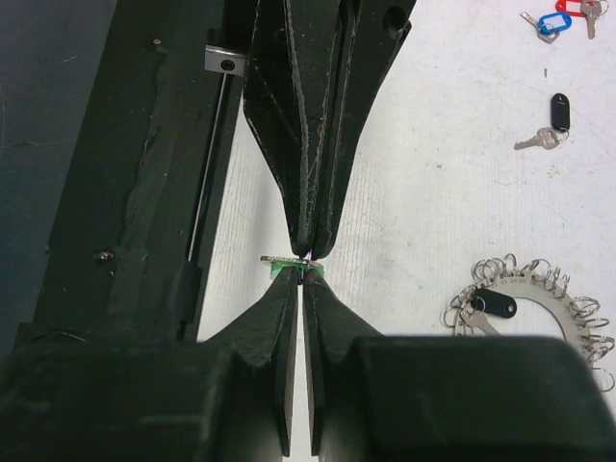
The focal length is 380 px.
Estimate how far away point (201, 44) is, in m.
0.423
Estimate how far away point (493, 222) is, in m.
0.392
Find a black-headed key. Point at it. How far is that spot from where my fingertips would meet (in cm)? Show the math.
Where the fingertips would meet: pixel (298, 277), depth ≈ 14.9 cm
Black-headed key: pixel (491, 306), depth ≈ 36.3 cm
Forward = object depth - fingertip depth = 36.3 - 14.9 = 21.4 cm
Right of the fingertips ≈ 18.1 cm
Down from the fingertips ≈ 5.5 cm
Total distance = √(forward² + right² + down²) = √(21.4² + 18.1² + 5.5²) = 28.6 cm
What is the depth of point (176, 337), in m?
0.351
